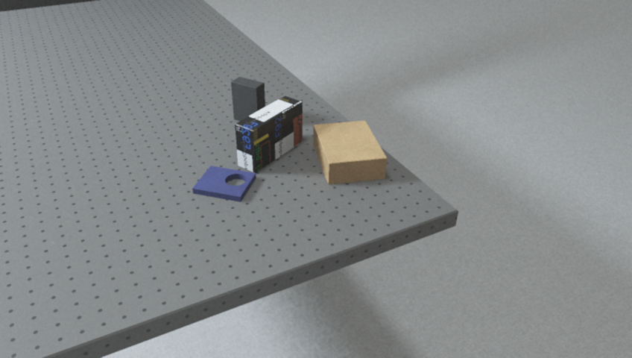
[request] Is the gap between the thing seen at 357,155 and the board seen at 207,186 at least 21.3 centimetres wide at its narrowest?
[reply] no
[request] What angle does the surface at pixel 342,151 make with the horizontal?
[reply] about 0°
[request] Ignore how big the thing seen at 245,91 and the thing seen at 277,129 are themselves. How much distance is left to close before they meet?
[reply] about 5.6 centimetres
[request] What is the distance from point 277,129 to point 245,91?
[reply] about 12.7 centimetres
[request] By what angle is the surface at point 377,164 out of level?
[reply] about 90°
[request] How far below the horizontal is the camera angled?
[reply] about 34°
